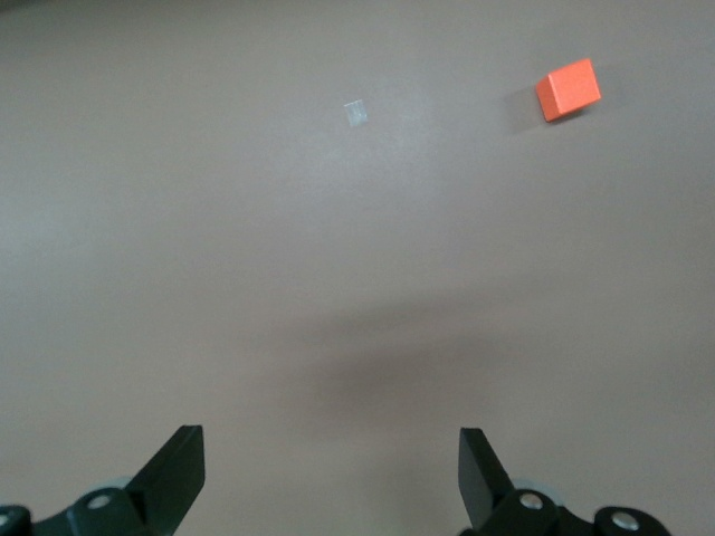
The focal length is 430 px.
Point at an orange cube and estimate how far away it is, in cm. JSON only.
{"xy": [566, 89], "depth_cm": 50.5}
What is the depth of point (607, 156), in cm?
54.8
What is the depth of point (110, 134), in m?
0.590
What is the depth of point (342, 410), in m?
0.624
